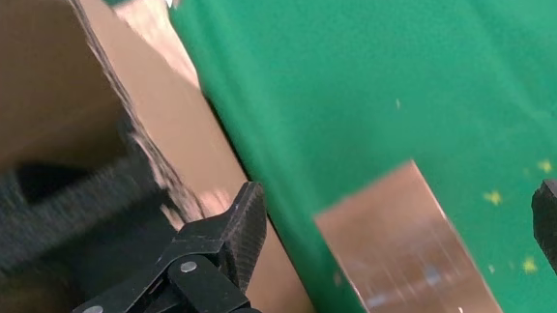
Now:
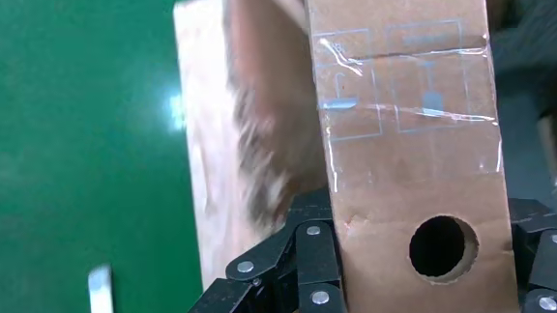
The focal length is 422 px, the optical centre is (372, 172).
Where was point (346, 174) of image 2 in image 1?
moved
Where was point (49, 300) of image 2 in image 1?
out of view
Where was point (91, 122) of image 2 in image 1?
out of view
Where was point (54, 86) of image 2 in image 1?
out of view
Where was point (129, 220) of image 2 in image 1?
out of view
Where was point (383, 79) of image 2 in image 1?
moved
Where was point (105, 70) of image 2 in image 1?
out of view
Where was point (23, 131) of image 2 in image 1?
out of view
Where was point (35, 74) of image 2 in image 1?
out of view
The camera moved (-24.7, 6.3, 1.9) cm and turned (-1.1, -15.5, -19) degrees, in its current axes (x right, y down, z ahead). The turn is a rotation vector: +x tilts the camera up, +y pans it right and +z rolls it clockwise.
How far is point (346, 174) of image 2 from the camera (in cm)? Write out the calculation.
Same point in image 1: it moved, so can't triangulate
Depth ~ 12.6 cm
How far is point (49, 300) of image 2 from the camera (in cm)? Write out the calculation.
Same point in image 1: out of view, so can't triangulate
Depth ~ 51.3 cm
